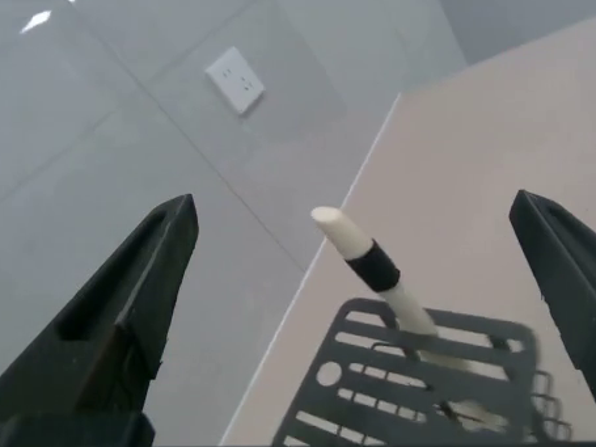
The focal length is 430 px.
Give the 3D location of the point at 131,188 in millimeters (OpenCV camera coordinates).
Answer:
(-206, -43, 540)

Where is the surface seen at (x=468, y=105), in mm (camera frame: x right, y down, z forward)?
(346, -239, 843)

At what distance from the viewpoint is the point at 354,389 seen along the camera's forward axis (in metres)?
0.227

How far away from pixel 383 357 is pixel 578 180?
1.447ft

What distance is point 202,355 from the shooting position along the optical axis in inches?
22.61

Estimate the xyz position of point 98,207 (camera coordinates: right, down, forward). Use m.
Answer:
(-0.231, -0.018, 0.508)

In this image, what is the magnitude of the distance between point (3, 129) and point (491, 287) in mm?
554

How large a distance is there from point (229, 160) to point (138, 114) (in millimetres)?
145

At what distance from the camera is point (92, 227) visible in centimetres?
49.8

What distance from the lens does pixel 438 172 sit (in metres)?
0.731

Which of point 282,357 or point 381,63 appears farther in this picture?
point 381,63

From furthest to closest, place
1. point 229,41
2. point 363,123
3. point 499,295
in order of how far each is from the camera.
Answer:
point 363,123 > point 229,41 > point 499,295

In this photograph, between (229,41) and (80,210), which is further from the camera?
(229,41)

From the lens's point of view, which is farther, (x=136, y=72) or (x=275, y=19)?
(x=275, y=19)

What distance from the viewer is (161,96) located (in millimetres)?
585

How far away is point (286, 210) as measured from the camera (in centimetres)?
72.1

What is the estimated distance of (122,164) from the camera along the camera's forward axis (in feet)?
1.759

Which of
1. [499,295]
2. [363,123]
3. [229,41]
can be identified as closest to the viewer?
[499,295]

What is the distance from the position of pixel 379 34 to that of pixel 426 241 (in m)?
0.613

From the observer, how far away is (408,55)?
1095 millimetres

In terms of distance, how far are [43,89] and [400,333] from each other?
469mm

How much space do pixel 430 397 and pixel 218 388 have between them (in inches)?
17.63

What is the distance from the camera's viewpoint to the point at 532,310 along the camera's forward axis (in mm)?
424
